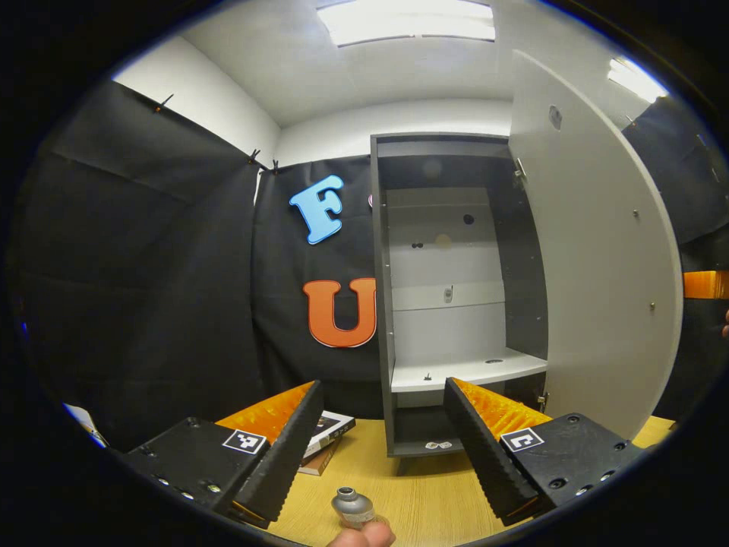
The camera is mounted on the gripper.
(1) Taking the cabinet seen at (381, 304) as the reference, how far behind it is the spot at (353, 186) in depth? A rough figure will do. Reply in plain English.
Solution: Relative to the camera, the spot at (353, 186) is deeper than the cabinet seen at (381, 304) by 0.64 metres.
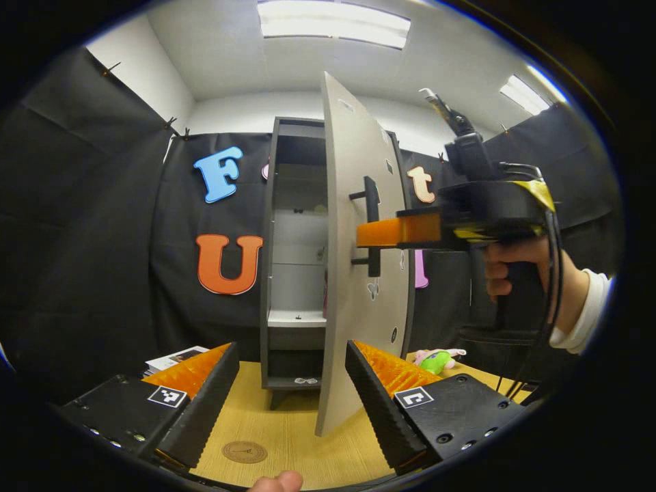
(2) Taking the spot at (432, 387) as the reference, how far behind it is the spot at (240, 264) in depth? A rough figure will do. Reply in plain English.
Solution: Relative to the camera, the spot at (240, 264) is deeper than the spot at (432, 387) by 0.78 metres.
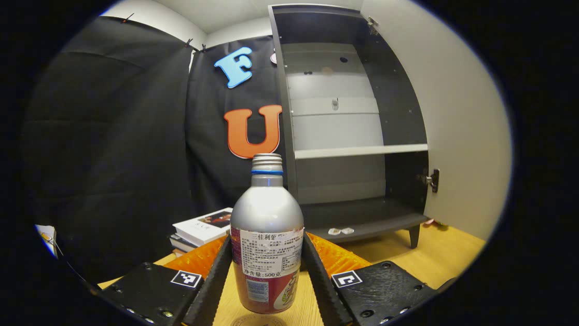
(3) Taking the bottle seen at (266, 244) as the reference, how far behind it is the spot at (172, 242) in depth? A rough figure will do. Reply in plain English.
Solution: Relative to the camera, the spot at (172, 242) is deeper than the bottle seen at (266, 244) by 0.24 metres.
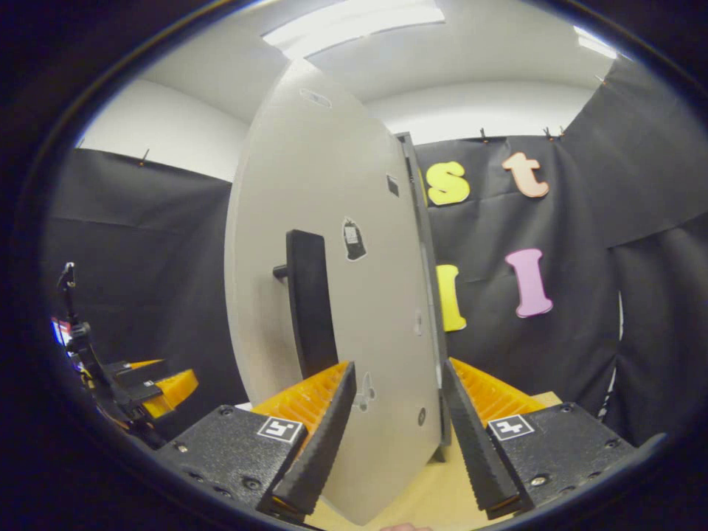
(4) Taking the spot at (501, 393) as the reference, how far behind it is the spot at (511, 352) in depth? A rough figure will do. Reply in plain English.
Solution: Relative to the camera, the spot at (511, 352) is deeper than the spot at (501, 393) by 0.28 metres.
